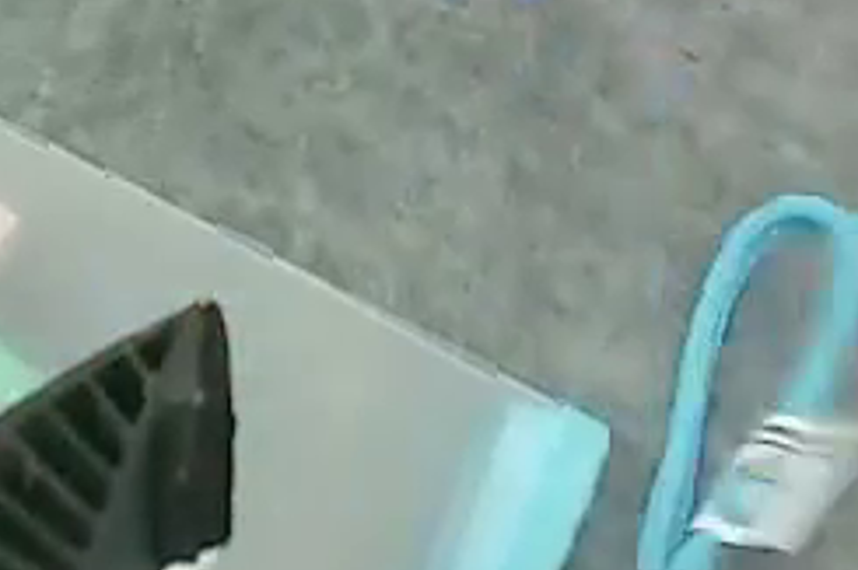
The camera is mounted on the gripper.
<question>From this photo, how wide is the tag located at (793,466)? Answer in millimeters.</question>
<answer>20 mm, roughly.</answer>
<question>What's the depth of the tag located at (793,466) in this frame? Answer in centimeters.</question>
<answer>Maybe 30.4 cm.</answer>
